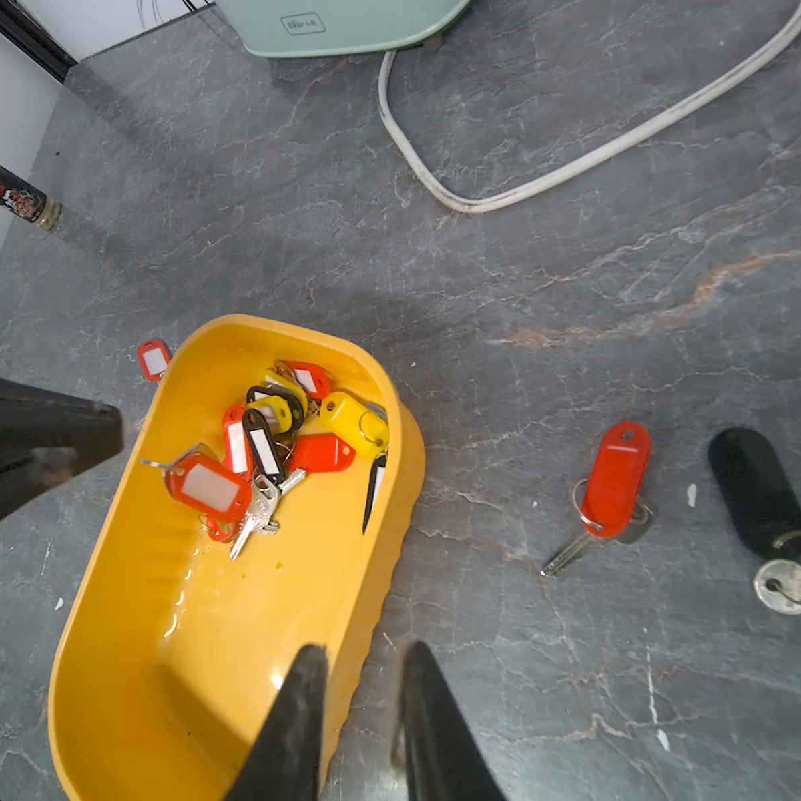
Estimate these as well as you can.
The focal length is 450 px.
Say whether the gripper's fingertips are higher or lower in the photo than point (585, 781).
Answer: Higher
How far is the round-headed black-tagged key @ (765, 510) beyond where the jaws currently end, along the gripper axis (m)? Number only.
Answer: 0.075
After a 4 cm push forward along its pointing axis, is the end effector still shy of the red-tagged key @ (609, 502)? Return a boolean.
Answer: True
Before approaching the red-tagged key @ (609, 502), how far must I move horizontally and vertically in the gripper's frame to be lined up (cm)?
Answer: right 10.3 and down 3.4
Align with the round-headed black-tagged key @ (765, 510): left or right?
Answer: right
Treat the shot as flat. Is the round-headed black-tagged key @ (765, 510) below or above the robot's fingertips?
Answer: Above
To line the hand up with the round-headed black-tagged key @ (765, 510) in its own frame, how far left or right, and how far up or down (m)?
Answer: right 0.153 and down 0.025
